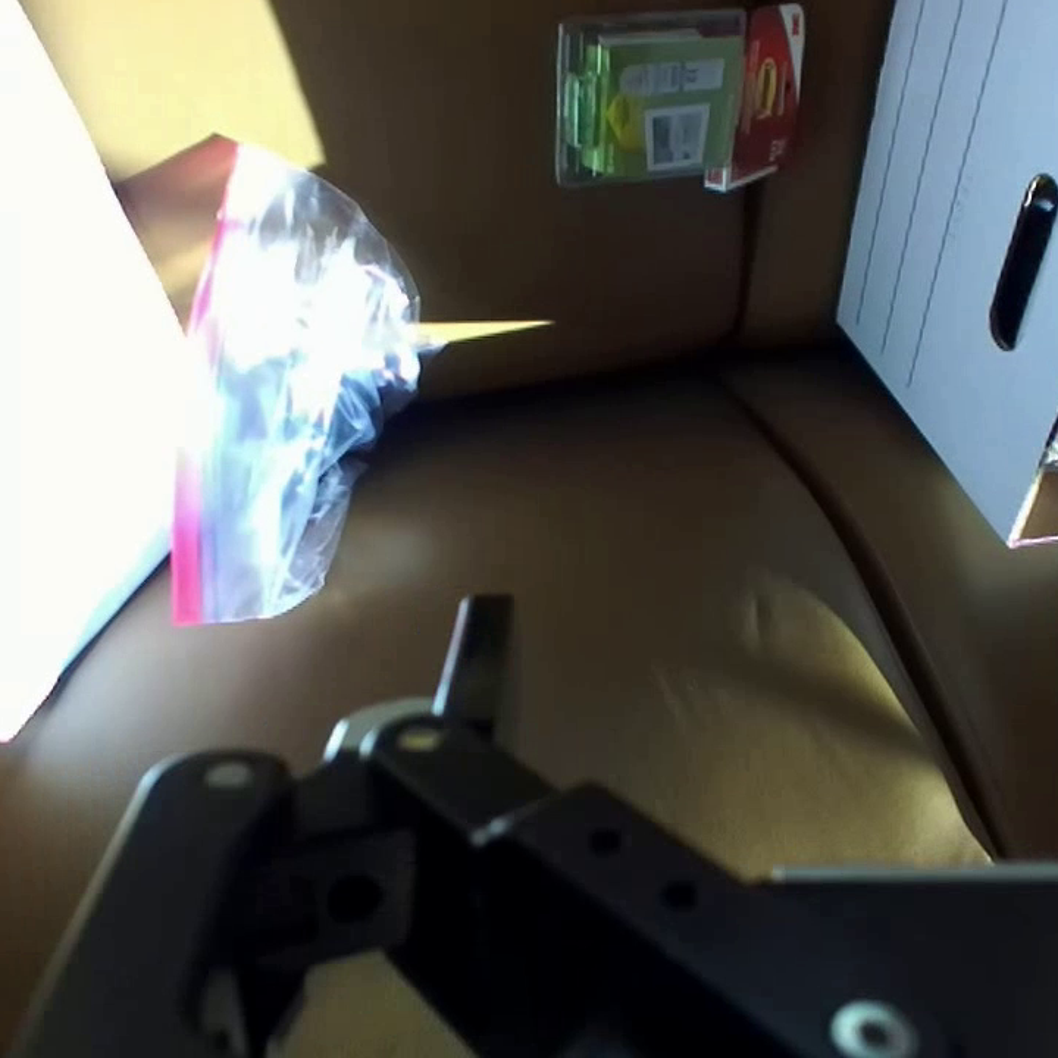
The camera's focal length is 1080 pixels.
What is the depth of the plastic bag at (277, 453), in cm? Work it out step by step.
Real size ≈ 25.7 cm
Endpoints: (229, 621), (351, 198)
Size in pixels = √((351 - 229)² + (621 - 198)²) = 440 px
Distance from the camera = focal length · real size / size in pixels = 1080 · 25.7 / 440 = 63.1 cm
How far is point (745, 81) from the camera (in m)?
0.681
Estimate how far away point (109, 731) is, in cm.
56.3
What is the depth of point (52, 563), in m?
0.560
